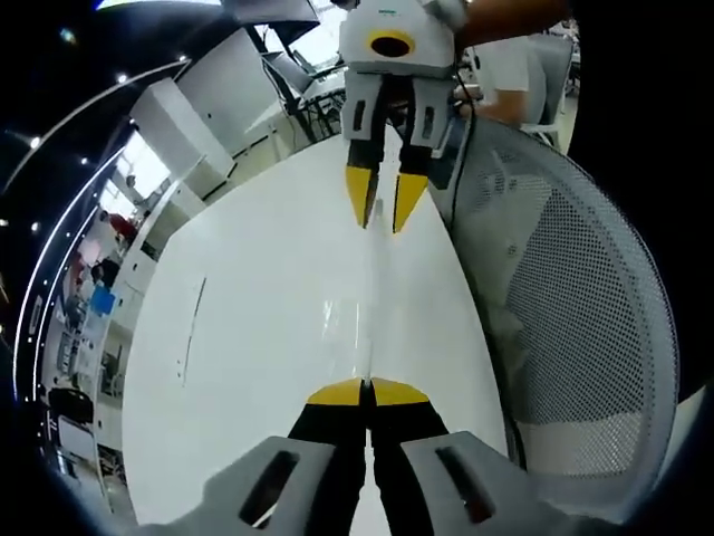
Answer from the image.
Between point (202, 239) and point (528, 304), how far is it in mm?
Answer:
Looks like 909 mm.
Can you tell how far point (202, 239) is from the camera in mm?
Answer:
Roughly 697 mm from the viewpoint.
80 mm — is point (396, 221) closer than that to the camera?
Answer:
no
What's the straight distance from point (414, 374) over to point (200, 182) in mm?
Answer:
Close to 4162 mm.
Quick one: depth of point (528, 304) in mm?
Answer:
Point (528, 304) sits about 210 mm away.
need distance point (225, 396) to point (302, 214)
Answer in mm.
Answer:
I get 402 mm.
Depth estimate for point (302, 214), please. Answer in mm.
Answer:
Point (302, 214) sits about 502 mm away.
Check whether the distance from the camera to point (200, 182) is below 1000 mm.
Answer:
no
